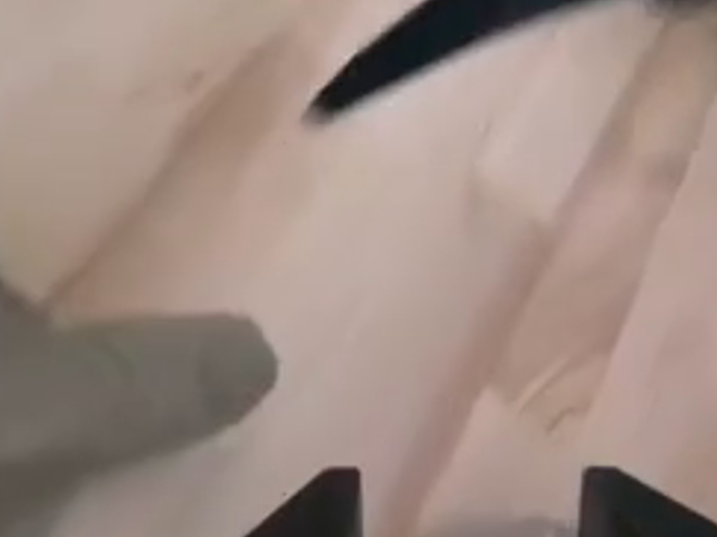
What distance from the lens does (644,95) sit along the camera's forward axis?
18.38 inches

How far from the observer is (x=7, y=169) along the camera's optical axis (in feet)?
0.929

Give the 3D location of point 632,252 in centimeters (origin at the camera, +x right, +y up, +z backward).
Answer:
(12.2, 0.7, -42.4)

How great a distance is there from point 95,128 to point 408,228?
117 millimetres

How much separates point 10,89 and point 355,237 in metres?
0.122

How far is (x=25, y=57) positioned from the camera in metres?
0.299

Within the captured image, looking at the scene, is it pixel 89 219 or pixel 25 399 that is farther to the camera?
pixel 89 219

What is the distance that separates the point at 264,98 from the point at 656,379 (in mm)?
203

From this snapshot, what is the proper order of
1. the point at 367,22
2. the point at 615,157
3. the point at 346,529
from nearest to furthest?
the point at 346,529, the point at 367,22, the point at 615,157

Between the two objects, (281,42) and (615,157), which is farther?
(615,157)

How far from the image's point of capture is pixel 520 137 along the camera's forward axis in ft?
1.340

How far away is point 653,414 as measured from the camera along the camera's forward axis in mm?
396

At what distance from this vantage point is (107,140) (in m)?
0.304

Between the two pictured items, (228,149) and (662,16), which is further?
(662,16)

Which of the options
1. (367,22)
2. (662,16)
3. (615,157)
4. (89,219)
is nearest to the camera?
(89,219)

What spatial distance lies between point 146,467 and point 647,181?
0.279 meters

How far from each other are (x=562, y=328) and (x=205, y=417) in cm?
18.8

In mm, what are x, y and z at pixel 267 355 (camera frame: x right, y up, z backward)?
(-25, -24, -259)

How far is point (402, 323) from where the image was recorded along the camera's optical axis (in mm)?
341

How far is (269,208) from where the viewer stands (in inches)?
12.89

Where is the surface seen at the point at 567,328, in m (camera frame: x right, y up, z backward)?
(0.085, -0.025, -0.386)

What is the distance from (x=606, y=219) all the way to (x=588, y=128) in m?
0.045

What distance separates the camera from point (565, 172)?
417mm
